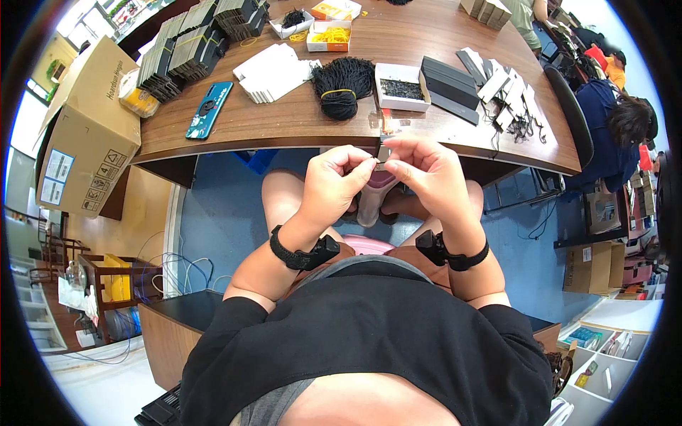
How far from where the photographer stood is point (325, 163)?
0.795 ft

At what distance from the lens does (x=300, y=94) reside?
403 mm

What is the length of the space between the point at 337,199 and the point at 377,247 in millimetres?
444

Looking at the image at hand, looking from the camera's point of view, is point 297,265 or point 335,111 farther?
point 335,111

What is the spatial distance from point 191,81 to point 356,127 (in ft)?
1.675

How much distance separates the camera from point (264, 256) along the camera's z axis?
29.6 centimetres

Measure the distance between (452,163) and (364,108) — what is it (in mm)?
235

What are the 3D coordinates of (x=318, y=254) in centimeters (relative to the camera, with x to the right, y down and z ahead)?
(-3.4, 7.5, 33.3)

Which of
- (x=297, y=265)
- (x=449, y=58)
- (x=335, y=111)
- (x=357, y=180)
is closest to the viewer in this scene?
(x=357, y=180)

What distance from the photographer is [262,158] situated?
1.073 metres

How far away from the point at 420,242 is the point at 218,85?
55.6cm

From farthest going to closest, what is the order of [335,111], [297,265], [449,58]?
[449,58] > [335,111] > [297,265]

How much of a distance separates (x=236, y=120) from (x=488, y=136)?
537 millimetres

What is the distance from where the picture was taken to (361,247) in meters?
0.659

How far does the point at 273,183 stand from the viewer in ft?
1.776

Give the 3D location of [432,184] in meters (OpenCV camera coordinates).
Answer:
(0.099, -0.023, 0.223)

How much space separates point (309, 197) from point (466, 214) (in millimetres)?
185

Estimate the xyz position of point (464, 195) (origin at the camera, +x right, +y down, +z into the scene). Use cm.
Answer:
(13.9, -1.2, 21.8)

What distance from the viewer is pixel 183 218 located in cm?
115.2

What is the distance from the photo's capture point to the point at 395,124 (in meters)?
0.379

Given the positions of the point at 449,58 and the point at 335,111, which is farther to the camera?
the point at 449,58

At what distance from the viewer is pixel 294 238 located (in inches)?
10.79

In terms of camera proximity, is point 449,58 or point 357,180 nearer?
point 357,180
